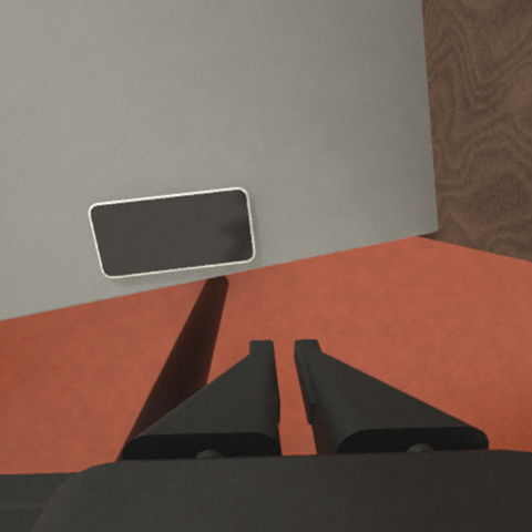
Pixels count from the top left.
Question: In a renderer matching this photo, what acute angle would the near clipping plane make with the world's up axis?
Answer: 77°

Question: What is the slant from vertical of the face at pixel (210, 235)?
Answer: 90°

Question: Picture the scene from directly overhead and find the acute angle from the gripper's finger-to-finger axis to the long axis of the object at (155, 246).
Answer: 7°

